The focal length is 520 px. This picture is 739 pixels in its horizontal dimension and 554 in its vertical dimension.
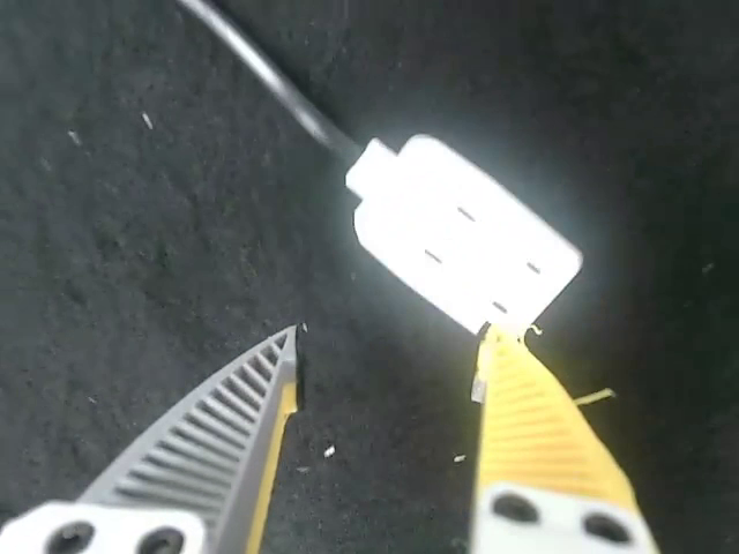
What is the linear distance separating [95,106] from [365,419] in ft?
0.380

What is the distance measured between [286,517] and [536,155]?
0.440 feet

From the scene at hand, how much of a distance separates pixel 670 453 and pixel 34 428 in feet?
0.646

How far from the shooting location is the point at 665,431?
163 mm

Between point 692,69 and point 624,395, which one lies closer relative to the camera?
point 692,69

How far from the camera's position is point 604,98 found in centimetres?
13.9

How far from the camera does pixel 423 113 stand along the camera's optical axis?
139 millimetres

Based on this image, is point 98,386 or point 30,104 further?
point 98,386

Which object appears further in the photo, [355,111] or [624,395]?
[624,395]

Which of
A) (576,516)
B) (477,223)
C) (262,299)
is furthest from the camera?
(262,299)

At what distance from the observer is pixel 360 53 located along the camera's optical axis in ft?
0.443

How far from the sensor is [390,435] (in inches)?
6.41

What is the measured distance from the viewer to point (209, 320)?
0.501 feet

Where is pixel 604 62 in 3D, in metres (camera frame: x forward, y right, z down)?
(0.136, 0.064, -0.053)

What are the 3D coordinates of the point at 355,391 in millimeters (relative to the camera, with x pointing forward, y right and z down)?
(159, 0, 37)

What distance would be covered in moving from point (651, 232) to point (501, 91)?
5.8cm

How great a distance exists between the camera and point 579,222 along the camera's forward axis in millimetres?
147

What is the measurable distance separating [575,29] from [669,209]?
0.182ft

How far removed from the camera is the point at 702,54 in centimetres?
13.6

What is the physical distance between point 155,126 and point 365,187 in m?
0.058

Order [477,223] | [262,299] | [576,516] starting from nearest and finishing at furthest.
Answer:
[576,516] → [477,223] → [262,299]

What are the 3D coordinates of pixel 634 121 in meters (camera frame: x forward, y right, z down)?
(0.140, 0.074, -0.039)

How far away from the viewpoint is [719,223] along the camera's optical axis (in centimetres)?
14.7
